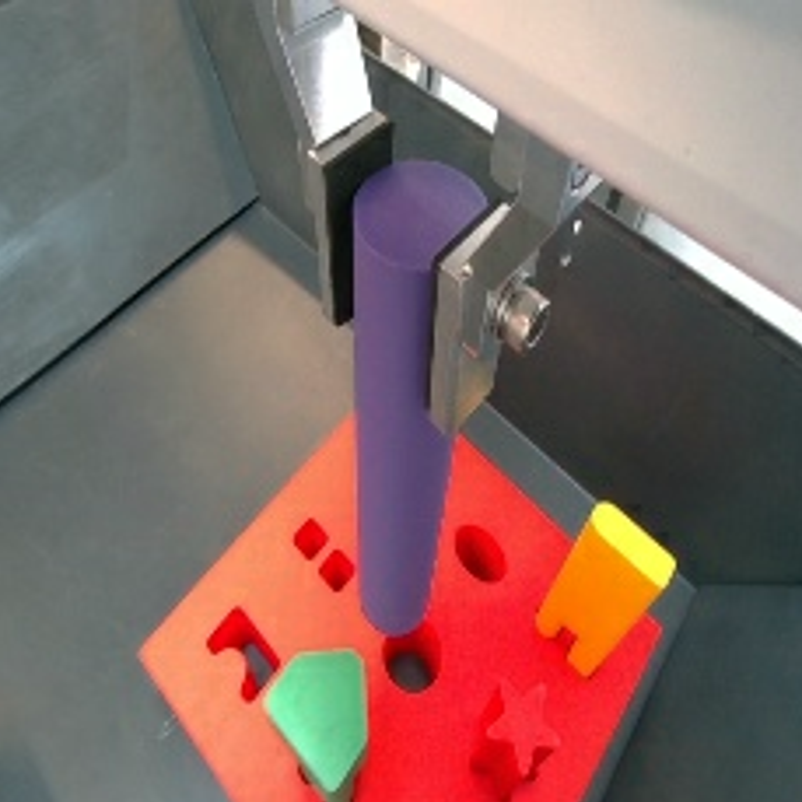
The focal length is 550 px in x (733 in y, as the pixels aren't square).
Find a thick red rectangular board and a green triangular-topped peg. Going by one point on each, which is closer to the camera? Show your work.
Thick red rectangular board: pixel (485, 632), depth ~ 33.8 cm
Green triangular-topped peg: pixel (320, 705), depth ~ 21.9 cm
Compare the depths: 21.9 < 33.8
Closer: green triangular-topped peg
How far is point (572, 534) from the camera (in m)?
0.424
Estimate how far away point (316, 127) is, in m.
0.132
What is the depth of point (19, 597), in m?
0.392
